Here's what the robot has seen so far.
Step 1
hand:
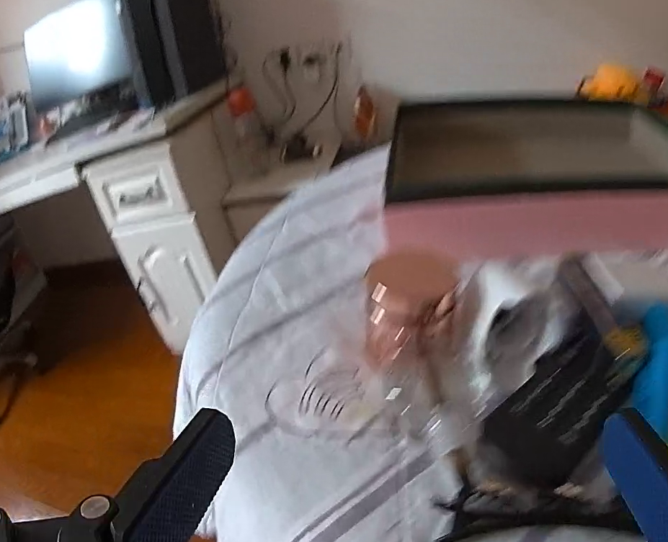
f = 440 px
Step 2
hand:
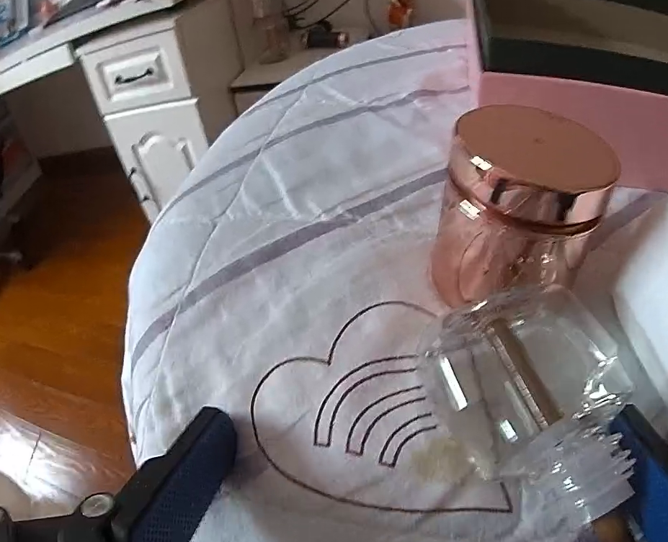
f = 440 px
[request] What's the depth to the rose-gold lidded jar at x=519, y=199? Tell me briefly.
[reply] Estimated at 93 millimetres.
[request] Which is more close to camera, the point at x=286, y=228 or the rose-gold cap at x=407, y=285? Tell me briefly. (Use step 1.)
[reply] The rose-gold cap at x=407, y=285 sits closer.
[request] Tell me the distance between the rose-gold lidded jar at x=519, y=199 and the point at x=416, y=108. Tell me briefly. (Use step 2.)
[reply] About 140 millimetres.
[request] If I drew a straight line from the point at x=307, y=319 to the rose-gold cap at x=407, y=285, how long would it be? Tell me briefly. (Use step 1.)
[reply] Approximately 81 millimetres.
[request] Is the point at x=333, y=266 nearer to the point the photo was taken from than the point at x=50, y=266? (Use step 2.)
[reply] yes
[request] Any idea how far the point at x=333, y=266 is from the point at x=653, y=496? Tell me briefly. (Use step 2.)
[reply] ~112 millimetres
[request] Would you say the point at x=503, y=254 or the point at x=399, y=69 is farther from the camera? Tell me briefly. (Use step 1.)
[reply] That's the point at x=399, y=69.
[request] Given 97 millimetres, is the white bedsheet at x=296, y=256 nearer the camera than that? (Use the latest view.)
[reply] no
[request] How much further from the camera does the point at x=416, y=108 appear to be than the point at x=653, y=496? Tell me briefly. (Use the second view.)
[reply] Just about 150 millimetres.
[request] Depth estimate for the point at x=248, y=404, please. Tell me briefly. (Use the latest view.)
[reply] I'd estimate 114 millimetres.
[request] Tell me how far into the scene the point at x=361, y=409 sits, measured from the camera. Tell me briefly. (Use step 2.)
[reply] Estimated at 107 millimetres.
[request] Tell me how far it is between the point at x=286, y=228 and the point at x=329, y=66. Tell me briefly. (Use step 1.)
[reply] ~1122 millimetres
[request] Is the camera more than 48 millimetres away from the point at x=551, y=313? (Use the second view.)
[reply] yes
